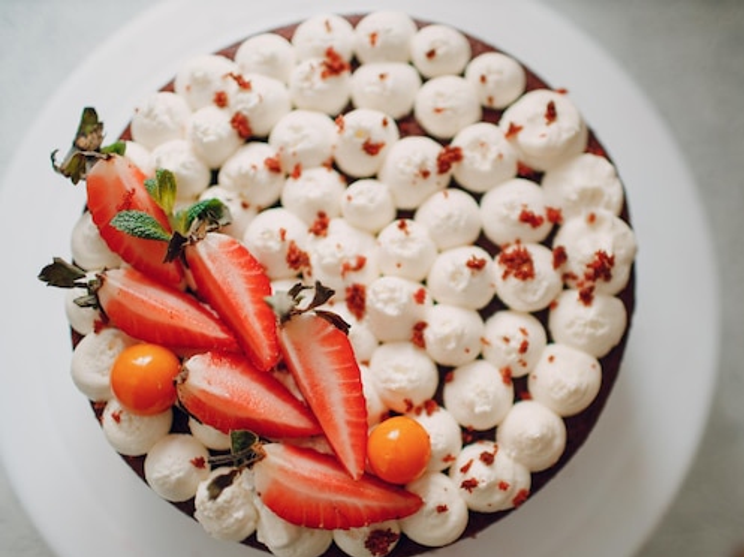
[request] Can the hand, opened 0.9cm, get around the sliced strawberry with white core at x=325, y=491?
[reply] no
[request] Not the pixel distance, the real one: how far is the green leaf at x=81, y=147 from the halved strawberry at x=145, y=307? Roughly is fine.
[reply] About 5cm.
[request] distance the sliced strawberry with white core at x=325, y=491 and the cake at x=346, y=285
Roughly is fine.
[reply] The distance is about 6cm.
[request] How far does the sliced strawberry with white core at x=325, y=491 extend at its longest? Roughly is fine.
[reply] That's around 5cm.
